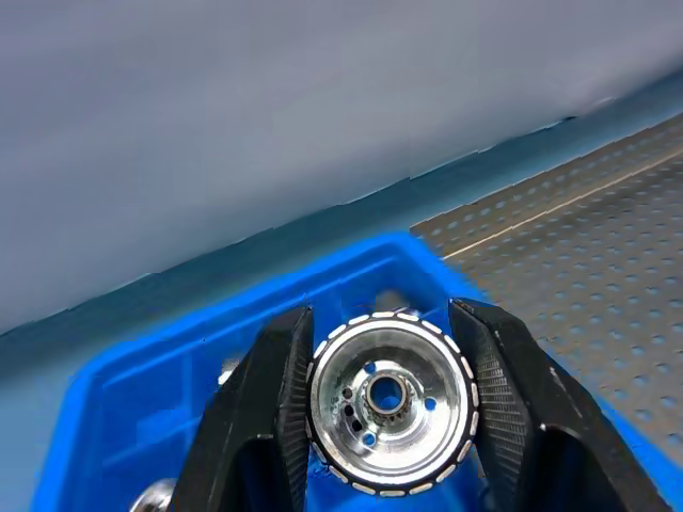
From the surface at x=605, y=419 to the surface at x=318, y=175 it is 405 mm.
Going straight from the surface at x=566, y=320 to the surface at x=430, y=445 covers 260 mm.
From the look of it, the surface at x=605, y=419 is 64 mm from the camera.
Seen from the camera, the surface at x=566, y=320 lies at a depth of 299 mm.
